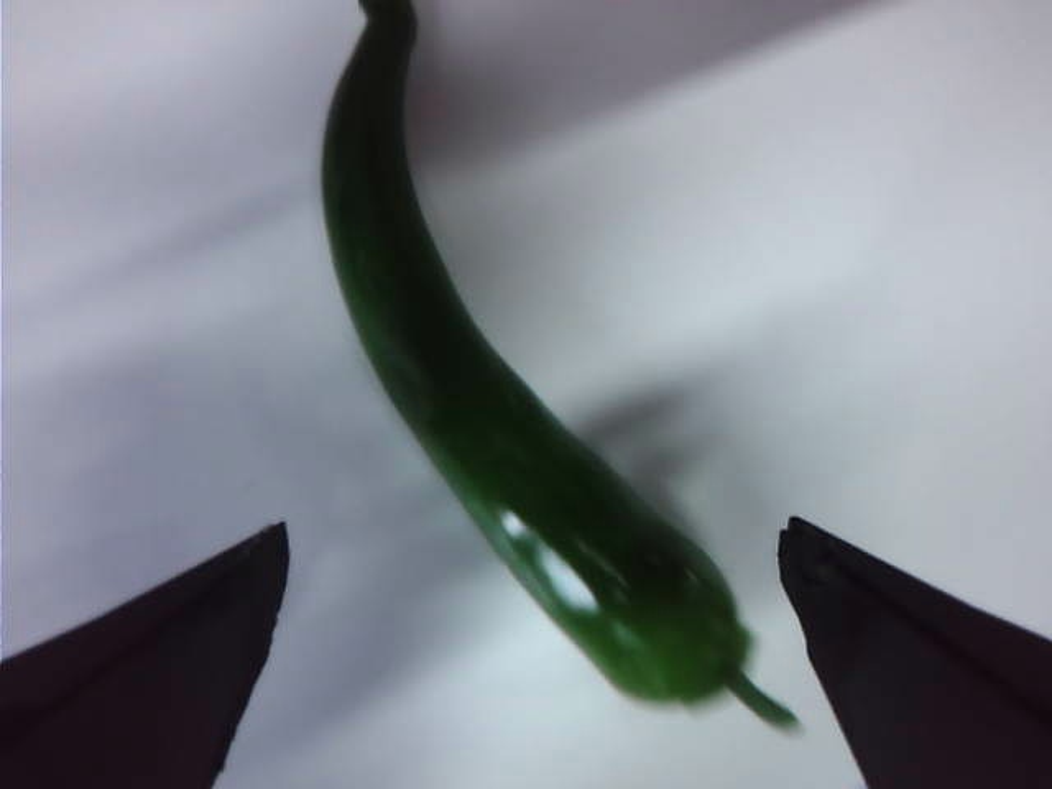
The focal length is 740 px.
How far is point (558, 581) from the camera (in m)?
0.14
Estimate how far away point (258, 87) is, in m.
0.17
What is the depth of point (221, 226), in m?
0.17
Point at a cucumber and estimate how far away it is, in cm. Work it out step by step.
Position in the image: (477, 395)
Edge pixels: (338, 86), (674, 703)
Apparent size = sqrt((674 - 338)^2 + (703 - 86)^2) = 703 px
Real size ≈ 13.9 cm
Depth = focal length * real size / apparent size = 740 * 13.9 / 703 = 14.6 cm
